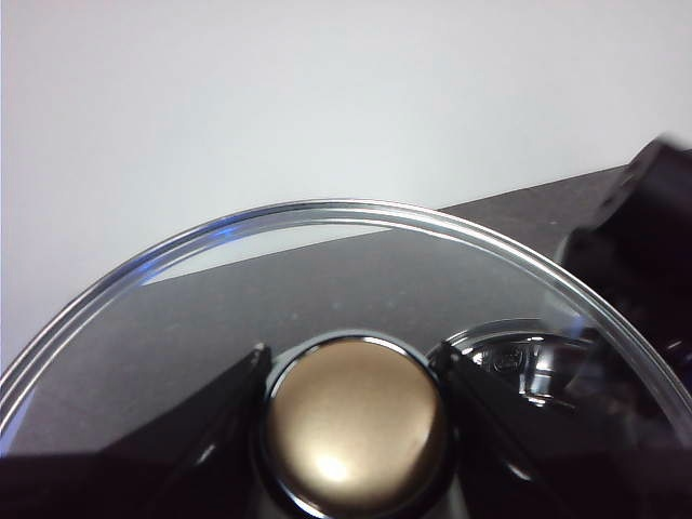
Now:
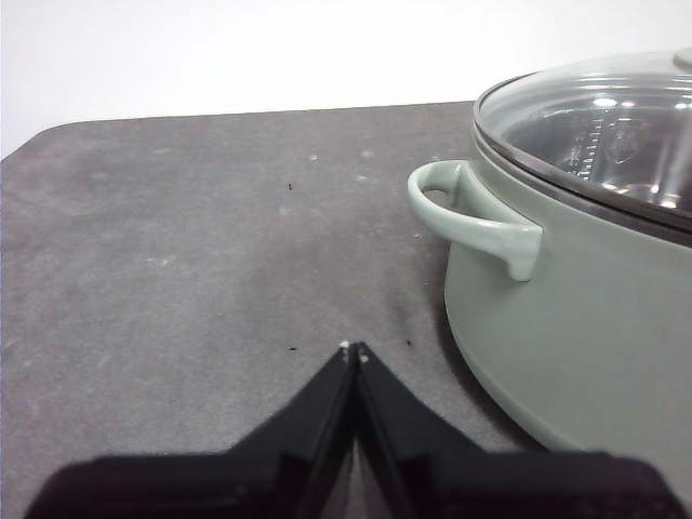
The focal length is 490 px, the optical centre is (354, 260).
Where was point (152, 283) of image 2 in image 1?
hidden
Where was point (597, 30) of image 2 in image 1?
[511, 159]
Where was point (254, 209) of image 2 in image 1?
hidden
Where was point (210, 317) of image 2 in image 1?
hidden
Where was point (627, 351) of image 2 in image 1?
out of view
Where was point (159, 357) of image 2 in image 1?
out of view
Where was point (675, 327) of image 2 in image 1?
out of view
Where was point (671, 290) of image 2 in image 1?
out of view
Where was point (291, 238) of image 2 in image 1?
hidden
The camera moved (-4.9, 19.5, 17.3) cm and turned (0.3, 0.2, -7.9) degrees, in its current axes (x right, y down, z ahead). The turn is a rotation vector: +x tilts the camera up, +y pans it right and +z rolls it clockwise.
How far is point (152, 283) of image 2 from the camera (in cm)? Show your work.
In image 1: hidden, so can't triangulate
Depth by eye ≈ 36.0 cm
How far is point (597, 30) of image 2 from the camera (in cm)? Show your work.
In image 1: (511, 159)
Lens distortion: small
Without the rotation = (511, 159) rotated by (-0.3, -0.2, 7.9) degrees = (521, 184)
Shift in y = 184 - 30 = 154 px
Pixels from centre = 184 - 260 = -76 px
Depth = (focal length * move down - pixels from centre * move ahead) / shift = (490 * 19.5 - (-76) * 17.3) / 154 = (9555 - (-1314.8)) / 154 = 10869.8 / 154 = 70.6 cm
